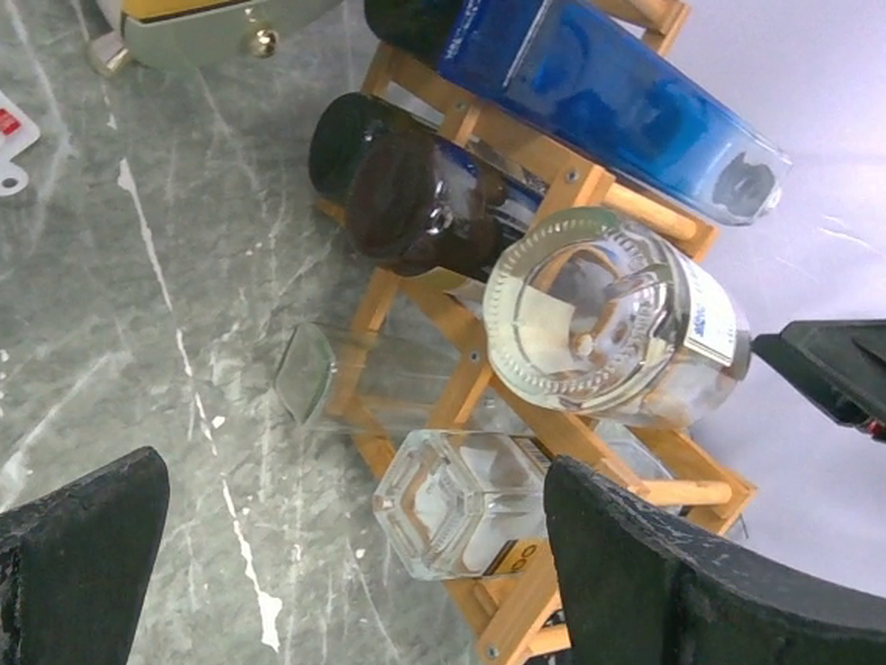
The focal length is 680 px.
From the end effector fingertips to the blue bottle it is ten inches.
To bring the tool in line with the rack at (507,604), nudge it right.
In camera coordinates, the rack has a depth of thirteen inches.
